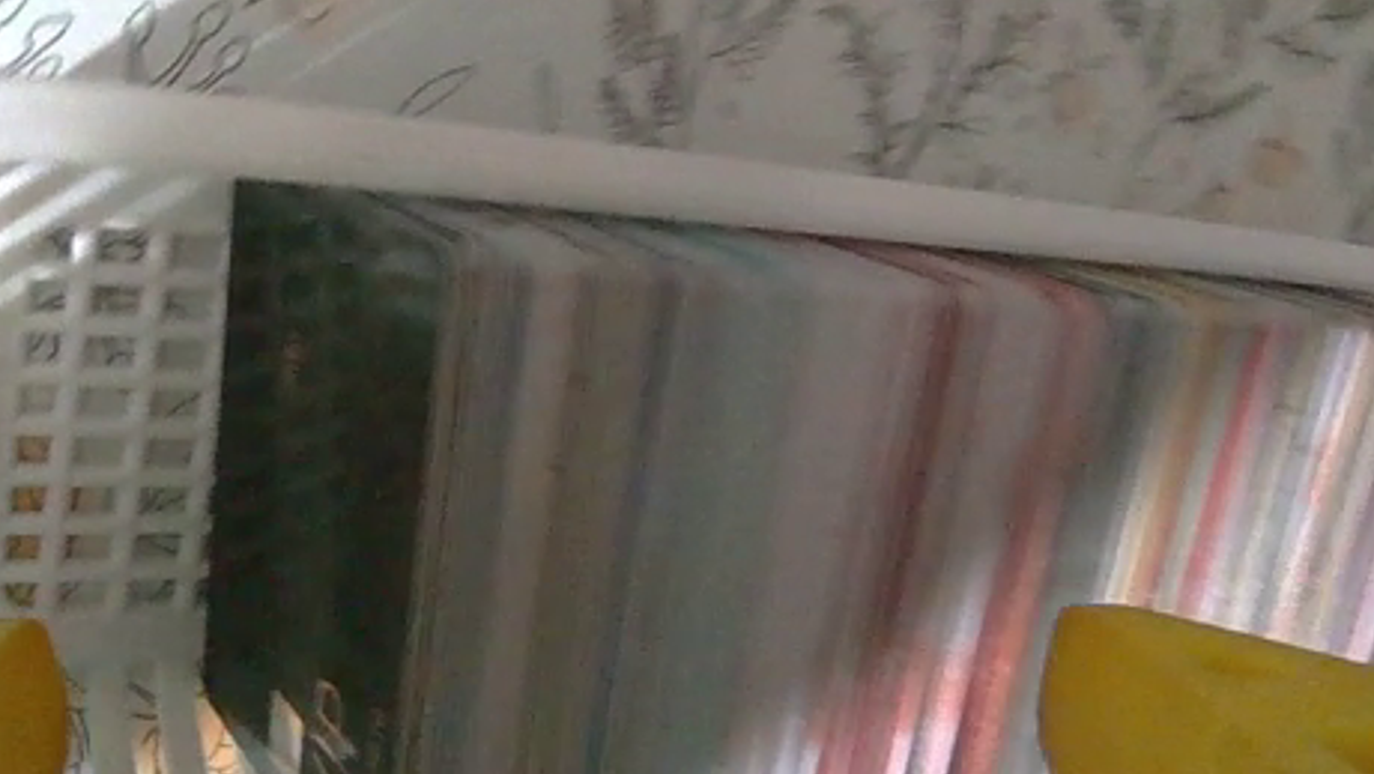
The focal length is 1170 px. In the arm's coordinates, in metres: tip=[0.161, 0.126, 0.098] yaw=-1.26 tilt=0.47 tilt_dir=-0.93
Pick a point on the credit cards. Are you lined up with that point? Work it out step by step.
Credit cards: pixel (831, 527)
Where the gripper would land: (409, 480)
Offset right in the picture ≈ 0.055 m
Offset up in the picture ≈ -0.020 m
Picture right, in the arm's axes = (cos(yaw), sin(yaw)) = (cos(-1.26), sin(-1.26)) = (0.306, -0.952)
Picture up, in the arm's axes = (-sin(yaw), cos(yaw)) = (0.952, 0.306)
Move = offset right × picture right + offset up × picture up = 0.055 × (0.306, -0.952) + (-0.020) × (0.952, 0.306) = (-0.002, -0.058) m
Goal = tip + move = (0.161, 0.126) + (-0.002, -0.058) = (0.159, 0.068) m
Length of the move = √((-0.002)² + (-0.058)²) = 0.058 m
Lined up (within 0.02 m)? 0.058 ≥ 0.02, so no
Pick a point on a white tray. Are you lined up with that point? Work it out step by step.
White tray: pixel (476, 147)
Where the gripper would land: (409, 480)
Offset right in the picture ≈ 0.014 m
Offset up in the picture ≈ 0.031 m
Picture right, in the arm's axes = (cos(yaw), sin(yaw)) = (cos(-1.26), sin(-1.26)) = (0.306, -0.952)
Picture up, in the arm's axes = (-sin(yaw), cos(yaw)) = (0.952, 0.306)
Move = offset right × picture right + offset up × picture up = 0.014 × (0.306, -0.952) + 0.031 × (0.952, 0.306) = (0.034, -0.004) m
Goal = tip + move = (0.161, 0.126) + (0.034, -0.004) = (0.195, 0.122) m
Length of the move = √(0.034² + (-0.004)²) = 0.034 m
Lined up (within 0.02 m)? 0.034 ≥ 0.02, so no
